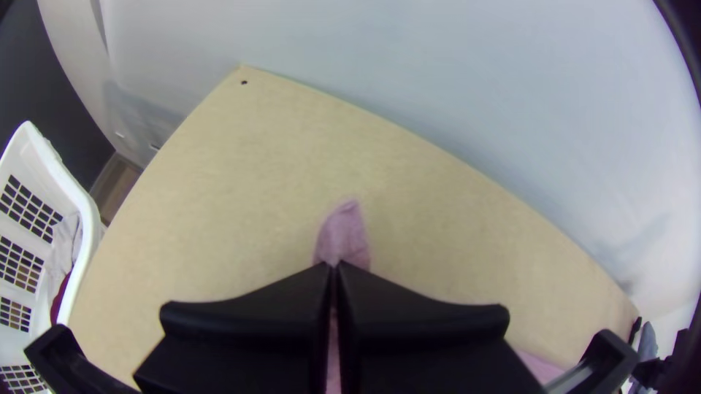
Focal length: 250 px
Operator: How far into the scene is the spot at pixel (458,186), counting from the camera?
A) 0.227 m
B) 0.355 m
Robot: A
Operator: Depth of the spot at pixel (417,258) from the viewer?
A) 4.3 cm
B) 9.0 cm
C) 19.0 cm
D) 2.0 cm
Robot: C
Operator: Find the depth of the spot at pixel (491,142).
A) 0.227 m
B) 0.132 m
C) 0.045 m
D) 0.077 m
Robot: A
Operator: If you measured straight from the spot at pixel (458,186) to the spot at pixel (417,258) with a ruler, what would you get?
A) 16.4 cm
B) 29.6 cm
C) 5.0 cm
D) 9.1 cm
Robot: D
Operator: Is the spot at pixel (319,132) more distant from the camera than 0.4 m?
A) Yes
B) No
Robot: B
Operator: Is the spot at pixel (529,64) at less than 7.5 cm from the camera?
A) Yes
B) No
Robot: B
